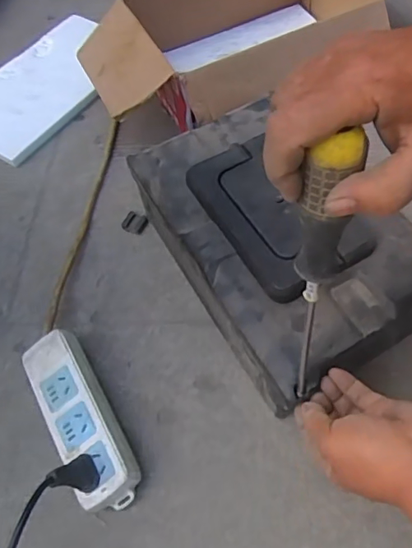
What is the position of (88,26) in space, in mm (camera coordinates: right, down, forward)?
(-205, -432, 844)

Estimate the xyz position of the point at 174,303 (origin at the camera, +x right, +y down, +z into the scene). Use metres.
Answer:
(-0.035, 0.033, 0.584)

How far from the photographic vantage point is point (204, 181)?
0.514 metres

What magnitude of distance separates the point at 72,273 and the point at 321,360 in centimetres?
33.8

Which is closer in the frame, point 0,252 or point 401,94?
point 401,94

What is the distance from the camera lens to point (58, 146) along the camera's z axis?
721 millimetres

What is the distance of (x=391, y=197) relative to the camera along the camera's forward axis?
0.222m

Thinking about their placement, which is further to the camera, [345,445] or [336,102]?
[345,445]

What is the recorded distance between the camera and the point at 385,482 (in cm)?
32.4

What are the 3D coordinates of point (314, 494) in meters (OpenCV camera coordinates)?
(0.100, 0.201, 0.471)

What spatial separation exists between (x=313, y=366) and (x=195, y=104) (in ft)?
1.158

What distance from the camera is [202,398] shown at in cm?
52.6

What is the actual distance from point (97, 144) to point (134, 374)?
0.356 meters

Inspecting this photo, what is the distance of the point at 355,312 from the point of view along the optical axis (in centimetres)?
44.3

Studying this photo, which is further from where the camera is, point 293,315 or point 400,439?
point 293,315

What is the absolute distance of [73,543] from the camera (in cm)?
47.8

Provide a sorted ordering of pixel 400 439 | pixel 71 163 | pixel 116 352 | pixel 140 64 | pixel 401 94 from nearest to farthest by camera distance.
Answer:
pixel 401 94
pixel 400 439
pixel 116 352
pixel 140 64
pixel 71 163

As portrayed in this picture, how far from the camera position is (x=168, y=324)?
570 mm

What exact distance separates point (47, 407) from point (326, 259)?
34.9 centimetres

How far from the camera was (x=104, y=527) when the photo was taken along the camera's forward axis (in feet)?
1.576

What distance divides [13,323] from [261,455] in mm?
320

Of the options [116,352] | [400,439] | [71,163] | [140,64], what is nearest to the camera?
[400,439]

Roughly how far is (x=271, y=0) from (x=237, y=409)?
670mm
